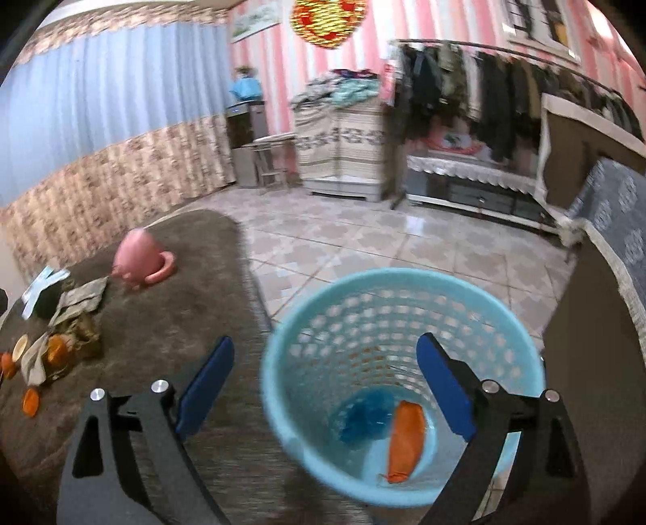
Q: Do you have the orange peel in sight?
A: Yes
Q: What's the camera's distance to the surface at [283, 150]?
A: Roughly 2.43 m
